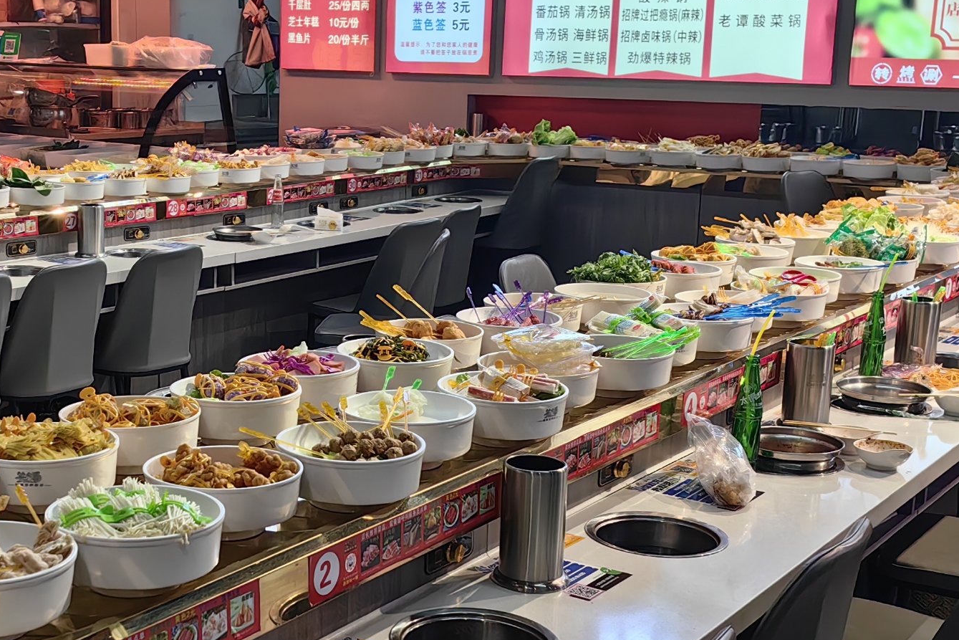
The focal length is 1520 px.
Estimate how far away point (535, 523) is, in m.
2.333
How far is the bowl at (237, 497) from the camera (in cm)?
215.2
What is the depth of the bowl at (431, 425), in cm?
258.6
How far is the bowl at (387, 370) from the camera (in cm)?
301.2
